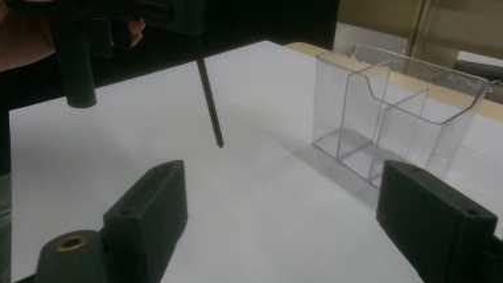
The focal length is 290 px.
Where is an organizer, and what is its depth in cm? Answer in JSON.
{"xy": [378, 127], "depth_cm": 24.2}
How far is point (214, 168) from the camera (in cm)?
30.9
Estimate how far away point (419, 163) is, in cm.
22.4
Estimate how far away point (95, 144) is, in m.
0.359
